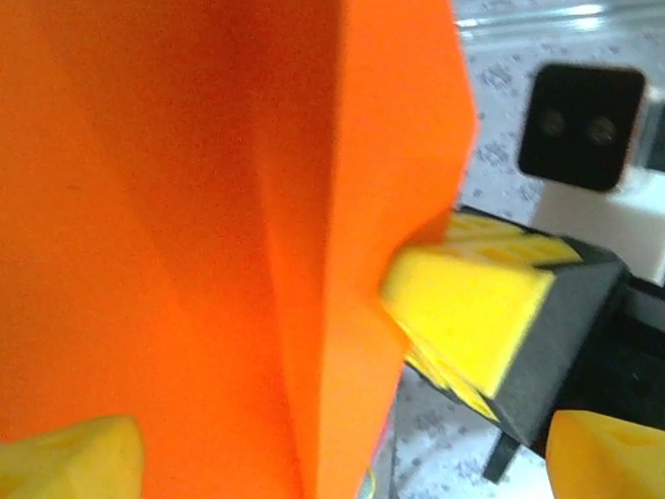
| deeper of the surface at 498,40 and the surface at 402,160 | The surface at 498,40 |
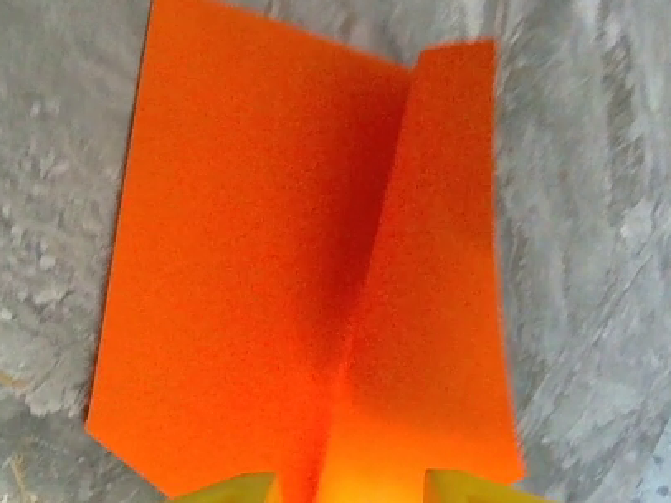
| deeper of the surface at 615,495 and the surface at 248,88 | The surface at 615,495 |
